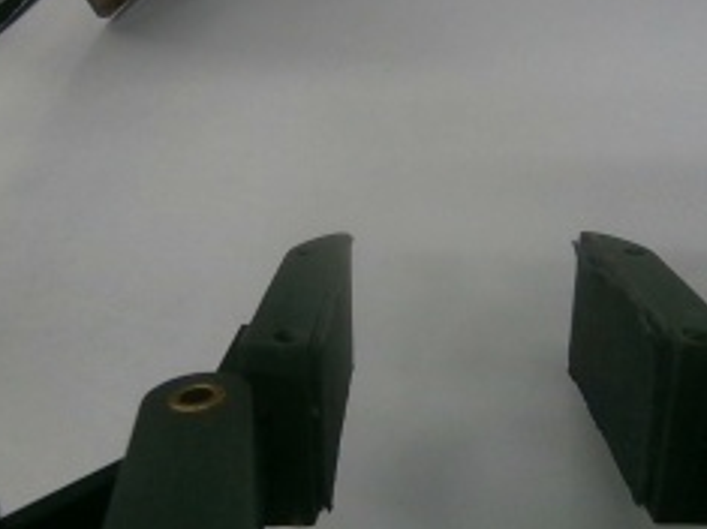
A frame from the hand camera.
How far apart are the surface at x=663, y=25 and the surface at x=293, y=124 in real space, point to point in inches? 3.9 inches
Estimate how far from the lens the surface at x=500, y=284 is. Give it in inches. 5.1 inches
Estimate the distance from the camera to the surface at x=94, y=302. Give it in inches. 6.8 inches
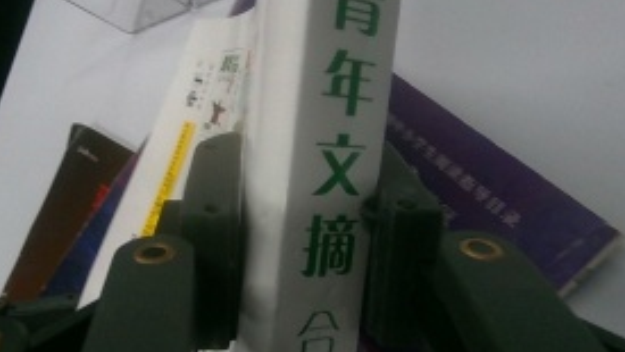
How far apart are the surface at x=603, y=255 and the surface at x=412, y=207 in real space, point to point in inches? 3.3 inches
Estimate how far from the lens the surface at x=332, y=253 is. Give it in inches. 3.3 inches
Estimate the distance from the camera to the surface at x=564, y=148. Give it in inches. 6.1 inches
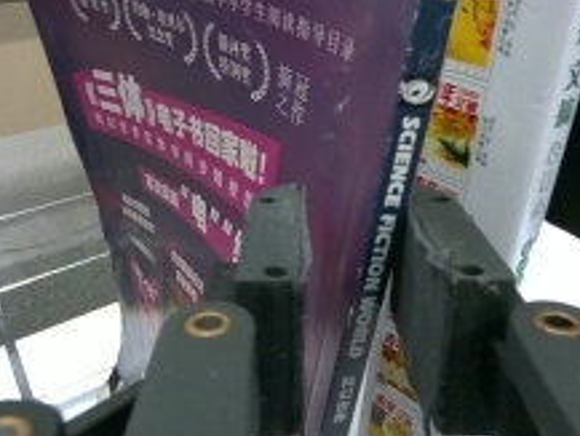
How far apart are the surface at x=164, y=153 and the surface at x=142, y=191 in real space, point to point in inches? 1.1 inches
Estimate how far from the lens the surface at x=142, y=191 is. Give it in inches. 8.3 inches
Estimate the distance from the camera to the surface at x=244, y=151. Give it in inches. 5.8 inches
